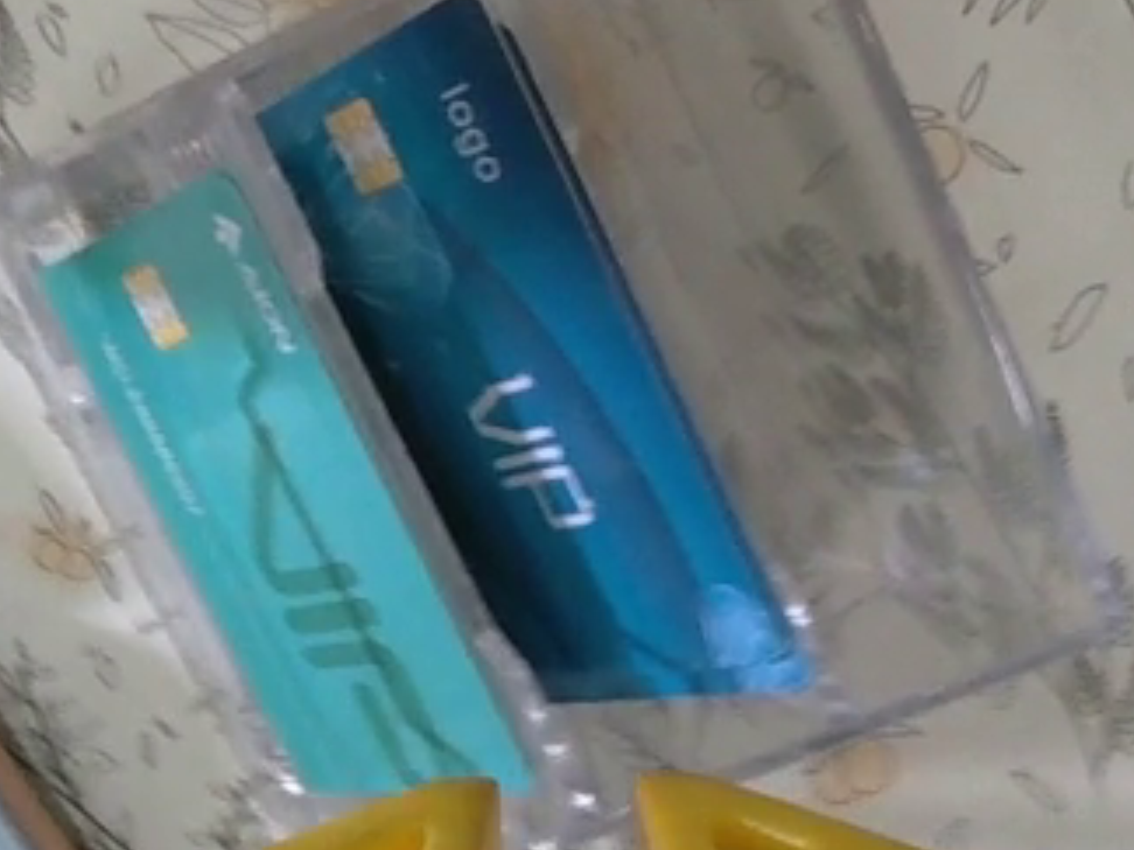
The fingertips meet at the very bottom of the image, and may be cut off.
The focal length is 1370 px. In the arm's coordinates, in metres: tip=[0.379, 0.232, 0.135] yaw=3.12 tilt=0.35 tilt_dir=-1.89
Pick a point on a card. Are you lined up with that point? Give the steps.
Card: pixel (509, 348)
Spot straight below the gripper: (491, 529)
Offset right in the image ≈ 0.002 m
Offset up in the image ≈ 0.024 m
Image right, in the arm's axes = (cos(yaw), sin(yaw)) = (cos(3.12), sin(3.12)) = (-1.000, 0.022)
Image up, in the arm's axes = (-sin(yaw), cos(yaw)) = (-0.022, -1.000)
Move = offset right × image right + offset up × image up = 0.002 × (-1.000, 0.022) + 0.024 × (-0.022, -1.000) = (-0.003, -0.024) m
Goal = tip + move = (0.379, 0.232) + (-0.003, -0.024) = (0.376, 0.208) m
Distance to move = √((-0.003)² + (-0.024)²) = 0.024 m
Lined up (within 0.02 m)? 0.024 ≥ 0.02, so no
